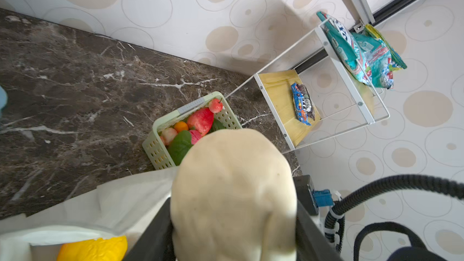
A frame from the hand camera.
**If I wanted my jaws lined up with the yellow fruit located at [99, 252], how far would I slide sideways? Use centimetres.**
Left by 15.1 cm.

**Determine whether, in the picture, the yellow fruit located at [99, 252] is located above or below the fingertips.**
Below.

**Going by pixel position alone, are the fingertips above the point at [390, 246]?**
Yes.

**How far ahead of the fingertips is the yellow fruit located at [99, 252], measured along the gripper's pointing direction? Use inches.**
2.3 in.

